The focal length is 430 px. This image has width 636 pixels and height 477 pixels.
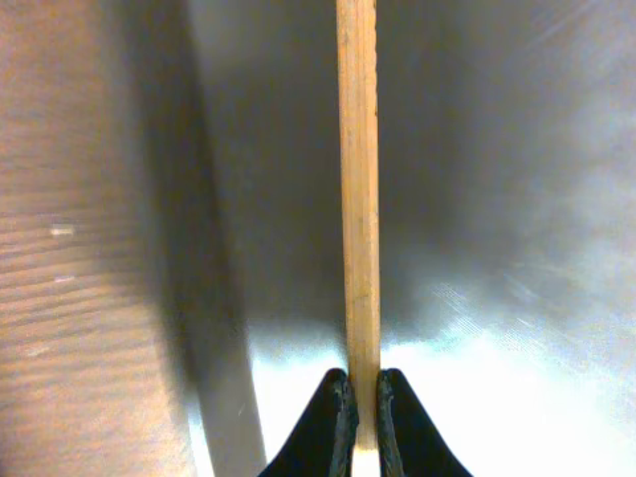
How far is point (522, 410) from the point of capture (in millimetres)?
115

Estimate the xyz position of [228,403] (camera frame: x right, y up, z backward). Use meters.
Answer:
(-0.024, -0.045, -0.119)

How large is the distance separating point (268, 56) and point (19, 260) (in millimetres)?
82

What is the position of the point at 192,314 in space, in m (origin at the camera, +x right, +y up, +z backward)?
(-0.032, -0.020, -0.115)

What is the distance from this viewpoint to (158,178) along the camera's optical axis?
110 millimetres

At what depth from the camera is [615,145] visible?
0.325 ft

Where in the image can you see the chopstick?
(358,187)

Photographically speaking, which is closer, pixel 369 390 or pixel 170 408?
pixel 369 390

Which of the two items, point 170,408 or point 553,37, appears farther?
point 170,408

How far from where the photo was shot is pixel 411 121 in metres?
0.10

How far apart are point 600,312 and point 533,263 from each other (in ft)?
0.08

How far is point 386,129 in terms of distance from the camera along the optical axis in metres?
0.10

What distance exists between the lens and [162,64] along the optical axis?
0.10m

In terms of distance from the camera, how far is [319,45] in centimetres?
10.0

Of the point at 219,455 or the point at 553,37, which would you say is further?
the point at 219,455

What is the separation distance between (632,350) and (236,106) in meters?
0.12

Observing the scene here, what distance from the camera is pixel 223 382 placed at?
118 mm
